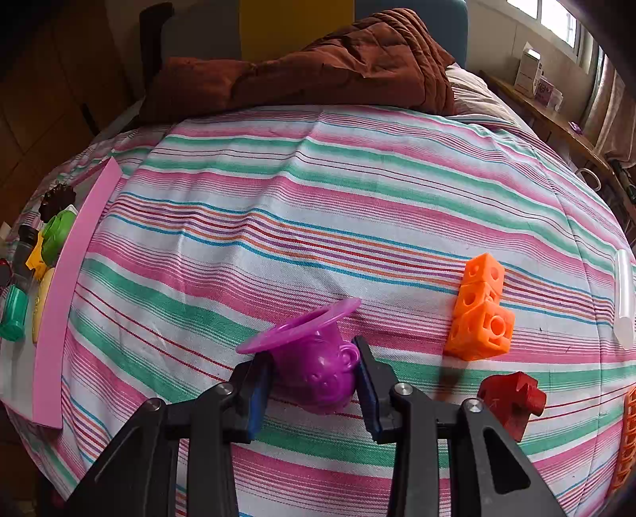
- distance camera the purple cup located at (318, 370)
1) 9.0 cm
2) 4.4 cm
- 1
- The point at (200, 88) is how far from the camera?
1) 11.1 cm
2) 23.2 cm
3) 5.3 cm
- 2
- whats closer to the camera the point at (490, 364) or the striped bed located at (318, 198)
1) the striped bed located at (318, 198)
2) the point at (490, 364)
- 2
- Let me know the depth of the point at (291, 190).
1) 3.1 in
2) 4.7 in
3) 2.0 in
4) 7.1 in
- 4
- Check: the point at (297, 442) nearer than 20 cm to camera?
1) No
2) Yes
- 2
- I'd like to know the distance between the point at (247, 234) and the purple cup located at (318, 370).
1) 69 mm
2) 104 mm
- 2
